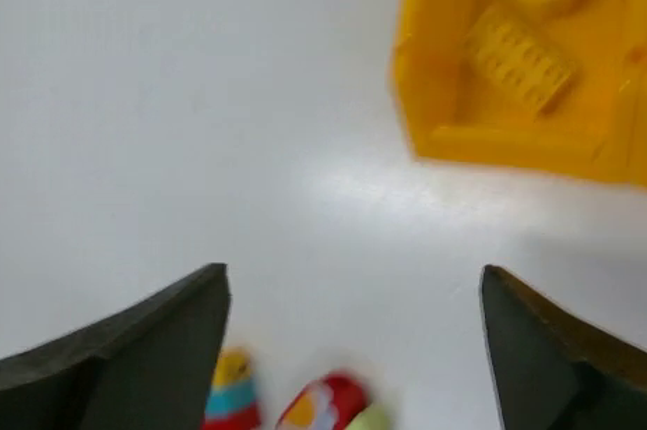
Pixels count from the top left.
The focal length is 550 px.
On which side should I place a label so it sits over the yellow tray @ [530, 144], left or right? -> right
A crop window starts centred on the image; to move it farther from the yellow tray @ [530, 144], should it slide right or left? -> left
